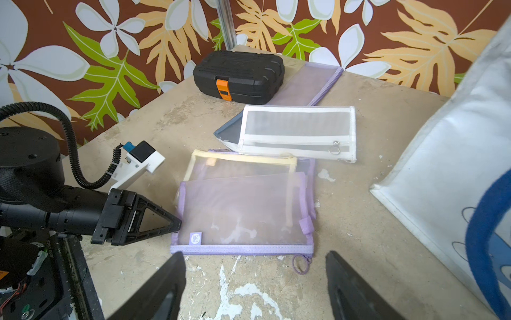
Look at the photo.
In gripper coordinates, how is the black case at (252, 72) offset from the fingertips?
0.7 cm to the left, 6.9 cm up and 42.7 cm forward

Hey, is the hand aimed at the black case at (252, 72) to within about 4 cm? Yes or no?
no

